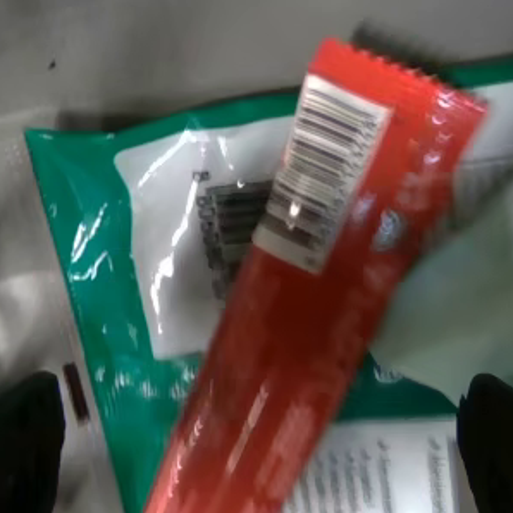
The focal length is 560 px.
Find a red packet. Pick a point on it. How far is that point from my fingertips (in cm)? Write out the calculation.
Where the fingertips would meet: pixel (250, 405), depth ≈ 9.5 cm
Red packet: pixel (384, 123), depth ≈ 10.3 cm
Forward = object depth - fingertip depth = 10.3 - 9.5 = 0.8 cm
Right of the fingertips ≈ 2.5 cm
Down from the fingertips ≈ -4.9 cm
Straight-line distance = √(forward² + right² + down²) = √(0.8² + 2.5² + (-4.9)²) = 5.6 cm
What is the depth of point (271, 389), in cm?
11.6
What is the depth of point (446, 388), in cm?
10.6
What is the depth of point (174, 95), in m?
0.120
